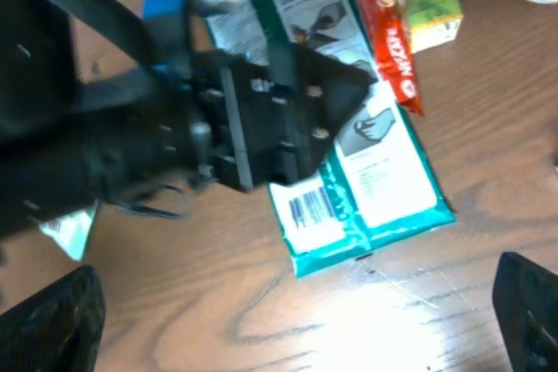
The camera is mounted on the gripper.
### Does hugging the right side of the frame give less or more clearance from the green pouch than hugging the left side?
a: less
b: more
a

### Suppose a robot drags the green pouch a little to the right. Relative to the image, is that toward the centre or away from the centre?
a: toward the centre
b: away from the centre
b

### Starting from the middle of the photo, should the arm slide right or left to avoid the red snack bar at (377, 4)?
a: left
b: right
a

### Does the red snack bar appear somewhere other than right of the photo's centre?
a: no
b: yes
a

